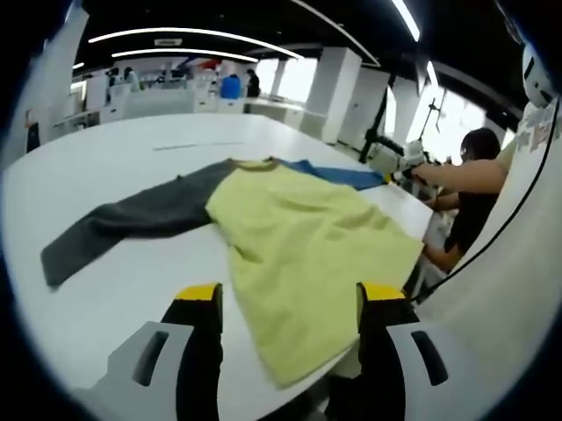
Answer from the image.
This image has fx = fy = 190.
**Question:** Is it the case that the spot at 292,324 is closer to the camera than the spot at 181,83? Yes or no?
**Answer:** yes

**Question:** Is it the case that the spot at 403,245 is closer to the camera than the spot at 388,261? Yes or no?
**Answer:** no

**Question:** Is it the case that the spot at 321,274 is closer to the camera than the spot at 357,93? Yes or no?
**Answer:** yes

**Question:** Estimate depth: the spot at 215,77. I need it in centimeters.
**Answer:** approximately 463.5 cm

